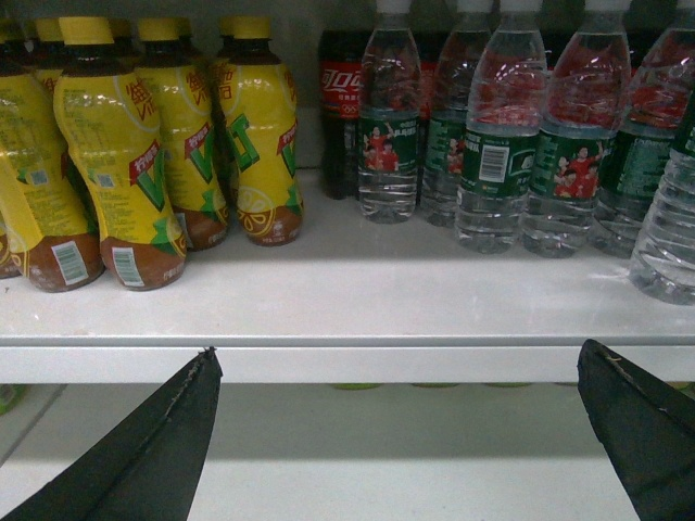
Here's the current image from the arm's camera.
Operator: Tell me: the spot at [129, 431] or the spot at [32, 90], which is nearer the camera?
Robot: spot at [129, 431]
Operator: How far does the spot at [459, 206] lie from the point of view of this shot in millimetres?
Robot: 425
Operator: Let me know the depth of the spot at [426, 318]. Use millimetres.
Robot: 344
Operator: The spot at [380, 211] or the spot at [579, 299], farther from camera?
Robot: spot at [380, 211]
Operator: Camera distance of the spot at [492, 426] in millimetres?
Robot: 561
